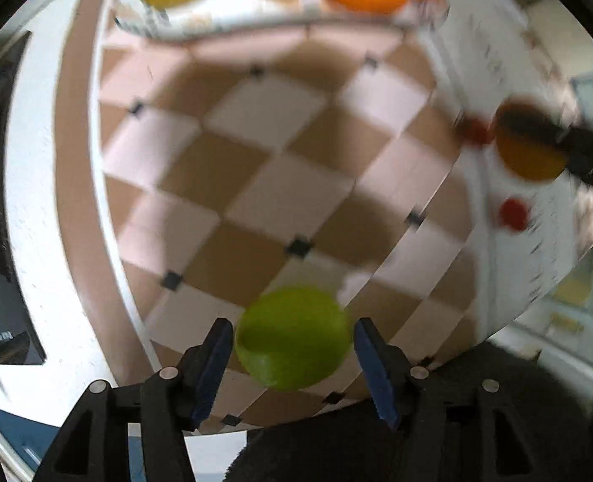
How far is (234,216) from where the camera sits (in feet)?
0.43

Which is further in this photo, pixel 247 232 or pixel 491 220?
pixel 491 220

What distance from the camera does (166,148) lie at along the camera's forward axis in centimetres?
12.4

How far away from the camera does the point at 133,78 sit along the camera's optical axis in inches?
4.50

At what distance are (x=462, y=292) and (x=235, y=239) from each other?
0.16 metres

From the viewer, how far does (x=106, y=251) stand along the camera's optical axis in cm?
12.3

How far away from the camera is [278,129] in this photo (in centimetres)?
13.1

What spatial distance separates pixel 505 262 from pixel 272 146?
0.670 ft

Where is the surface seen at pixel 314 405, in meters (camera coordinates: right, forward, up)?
(0.013, 0.153, -0.114)

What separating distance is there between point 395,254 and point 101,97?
0.710ft

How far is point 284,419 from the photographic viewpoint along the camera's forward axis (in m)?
0.15

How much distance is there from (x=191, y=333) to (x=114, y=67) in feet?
0.61

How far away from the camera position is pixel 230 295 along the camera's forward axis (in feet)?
0.45

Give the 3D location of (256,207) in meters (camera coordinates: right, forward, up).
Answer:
(-0.021, 0.134, 0.018)

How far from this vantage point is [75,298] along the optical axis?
12.1 centimetres

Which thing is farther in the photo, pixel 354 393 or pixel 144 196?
pixel 354 393

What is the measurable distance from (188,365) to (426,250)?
0.482 ft

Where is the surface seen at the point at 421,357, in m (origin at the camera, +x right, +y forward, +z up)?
(0.092, 0.159, -0.084)

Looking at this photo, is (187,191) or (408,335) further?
(408,335)

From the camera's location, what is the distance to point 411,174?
0.473 ft

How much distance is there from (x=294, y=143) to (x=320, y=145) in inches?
0.56
